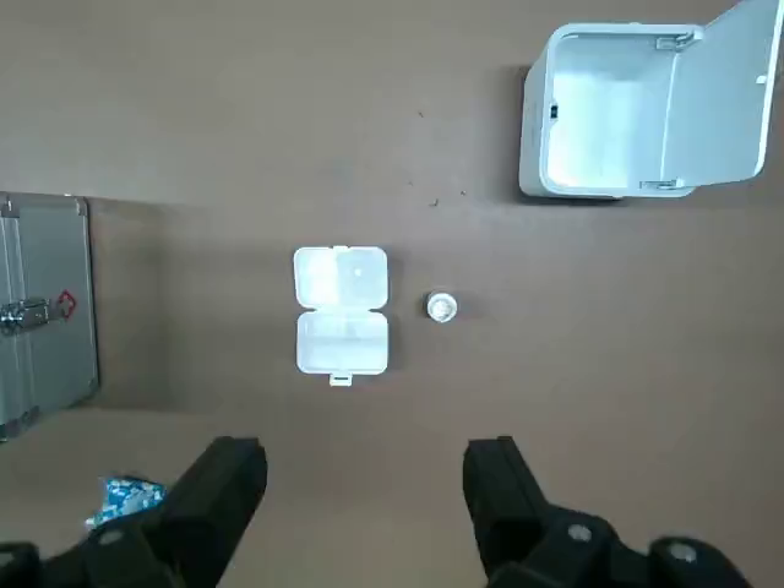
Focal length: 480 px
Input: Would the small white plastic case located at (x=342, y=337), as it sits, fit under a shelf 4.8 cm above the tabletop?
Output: yep
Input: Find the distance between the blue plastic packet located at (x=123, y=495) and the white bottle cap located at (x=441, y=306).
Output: Approximately 47.8 cm.
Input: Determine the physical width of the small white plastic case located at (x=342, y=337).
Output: It's about 10.2 cm across.
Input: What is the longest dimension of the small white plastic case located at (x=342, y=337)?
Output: I'd say 16.3 cm.
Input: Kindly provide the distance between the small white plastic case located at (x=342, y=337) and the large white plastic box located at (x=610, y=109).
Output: Around 40.6 cm.
